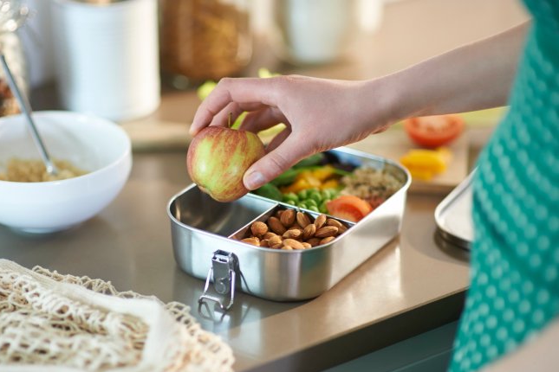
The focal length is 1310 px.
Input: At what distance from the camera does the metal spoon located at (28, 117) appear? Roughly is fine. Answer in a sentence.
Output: The scene depth at the metal spoon located at (28, 117) is 1199 mm.
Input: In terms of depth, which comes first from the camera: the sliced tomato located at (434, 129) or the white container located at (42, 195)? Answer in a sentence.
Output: Comparing the sliced tomato located at (434, 129) with the white container located at (42, 195), the nearer to the camera is the white container.
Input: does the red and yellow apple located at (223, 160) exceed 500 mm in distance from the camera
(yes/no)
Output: yes
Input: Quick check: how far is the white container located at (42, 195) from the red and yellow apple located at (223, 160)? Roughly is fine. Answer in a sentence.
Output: As the crow flies, the white container located at (42, 195) to the red and yellow apple located at (223, 160) is 160 mm.
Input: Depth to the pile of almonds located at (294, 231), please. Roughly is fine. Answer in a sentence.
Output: The distance between the lens and the pile of almonds located at (294, 231) is 1067 mm.
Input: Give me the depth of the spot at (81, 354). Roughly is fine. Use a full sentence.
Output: The camera's distance to the spot at (81, 354) comes out to 950 mm.
